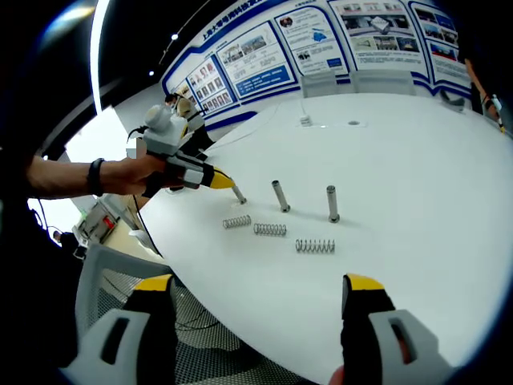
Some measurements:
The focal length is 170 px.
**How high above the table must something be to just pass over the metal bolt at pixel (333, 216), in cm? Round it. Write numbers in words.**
six centimetres

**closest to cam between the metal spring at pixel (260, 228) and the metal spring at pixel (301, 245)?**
the metal spring at pixel (301, 245)

